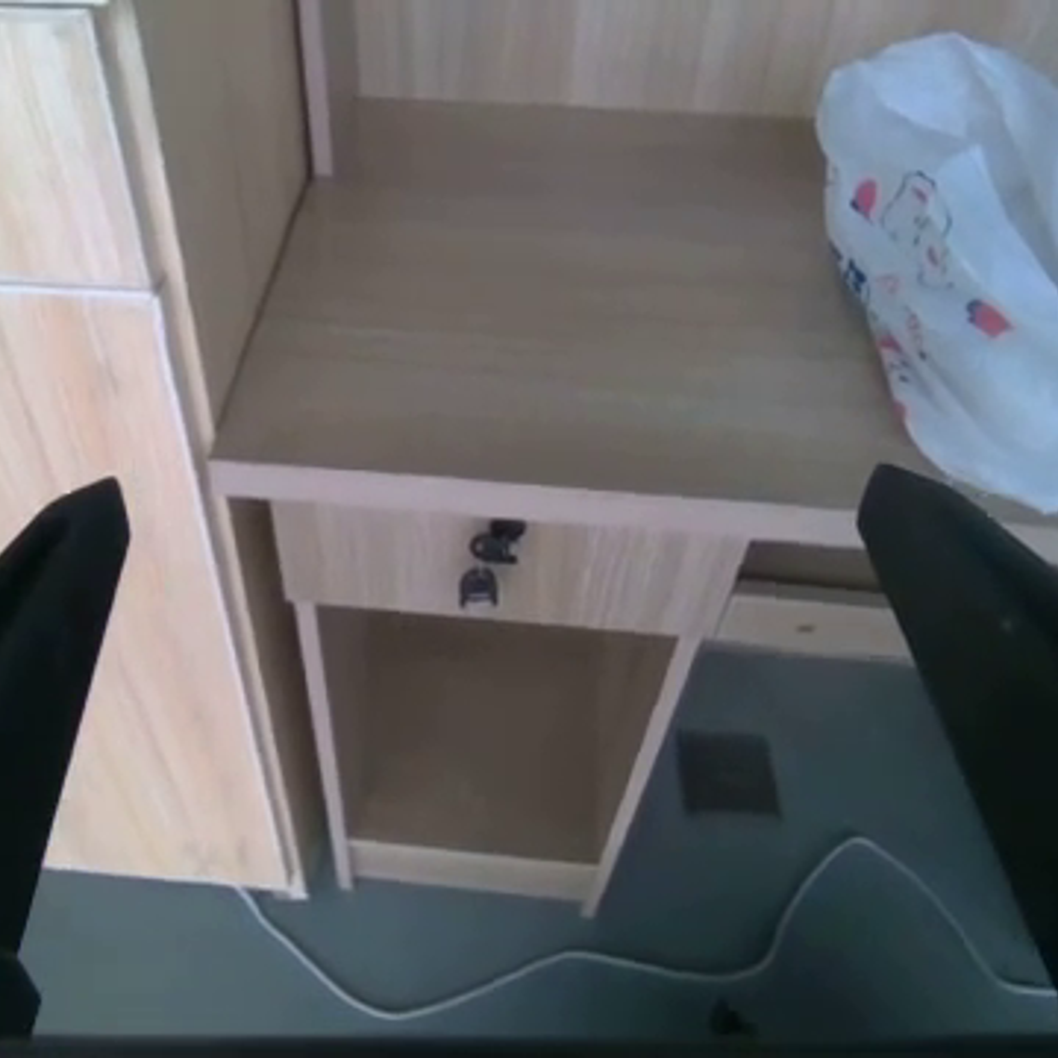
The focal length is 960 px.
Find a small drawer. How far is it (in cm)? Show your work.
Location: (371, 559)
Edges: (280, 553), (725, 587)
Size in the image = sqrt((725 - 280)**2 + (587 - 553)**2) = 446 px
Real size ~ 28.7 cm
Distance = focal length * real size / size in the image = 960 * 28.7 / 446 = 61.8 cm
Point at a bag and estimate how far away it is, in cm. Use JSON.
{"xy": [1024, 268], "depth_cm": 48.5}
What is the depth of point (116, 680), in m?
0.77
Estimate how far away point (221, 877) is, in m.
1.08
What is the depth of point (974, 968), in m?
1.05
